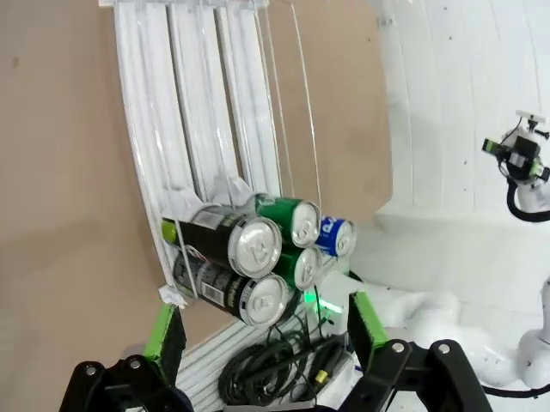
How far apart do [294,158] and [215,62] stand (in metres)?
0.213

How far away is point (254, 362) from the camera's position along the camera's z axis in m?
0.678

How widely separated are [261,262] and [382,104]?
2.142 feet

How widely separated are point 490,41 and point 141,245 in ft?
5.709

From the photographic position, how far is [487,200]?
4.733 ft

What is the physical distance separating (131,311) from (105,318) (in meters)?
0.035

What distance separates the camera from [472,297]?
5.447 feet

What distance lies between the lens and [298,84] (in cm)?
50.0

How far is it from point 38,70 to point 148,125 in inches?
5.51

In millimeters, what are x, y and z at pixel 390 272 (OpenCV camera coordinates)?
(820, 442, 2076)

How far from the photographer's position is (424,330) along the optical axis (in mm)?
635

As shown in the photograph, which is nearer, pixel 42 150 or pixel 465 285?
pixel 42 150

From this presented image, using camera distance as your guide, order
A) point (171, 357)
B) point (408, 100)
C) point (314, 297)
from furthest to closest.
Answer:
point (408, 100) > point (314, 297) > point (171, 357)

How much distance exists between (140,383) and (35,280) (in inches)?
9.89

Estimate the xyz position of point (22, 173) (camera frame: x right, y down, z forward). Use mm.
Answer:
(-240, -35, 227)

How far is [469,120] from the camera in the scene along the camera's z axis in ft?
4.555

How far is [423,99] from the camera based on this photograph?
153.3 centimetres

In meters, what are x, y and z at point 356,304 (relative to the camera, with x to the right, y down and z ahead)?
(0.035, 0.041, 0.128)

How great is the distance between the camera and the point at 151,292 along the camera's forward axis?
0.350 metres

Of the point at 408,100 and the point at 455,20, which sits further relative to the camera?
the point at 408,100

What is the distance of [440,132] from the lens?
5.020 ft

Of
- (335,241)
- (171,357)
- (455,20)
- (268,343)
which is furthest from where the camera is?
(455,20)

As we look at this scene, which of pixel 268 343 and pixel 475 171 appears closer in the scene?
pixel 268 343
